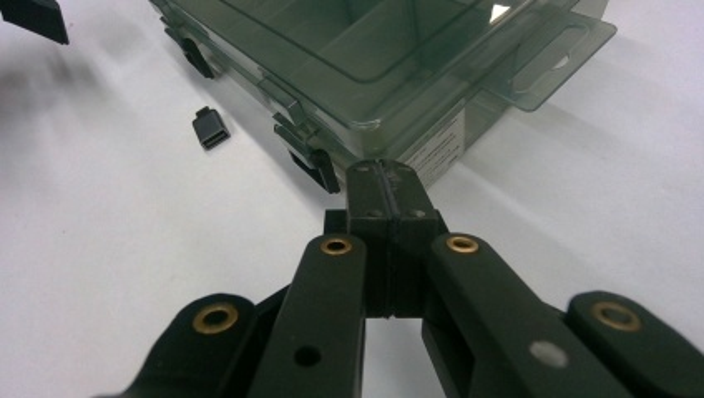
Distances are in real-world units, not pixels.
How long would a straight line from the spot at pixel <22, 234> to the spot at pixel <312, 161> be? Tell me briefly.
Straight line: 17.5 centimetres.
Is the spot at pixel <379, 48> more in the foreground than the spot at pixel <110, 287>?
yes
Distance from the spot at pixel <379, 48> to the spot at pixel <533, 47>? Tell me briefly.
About 5.2 centimetres apart.
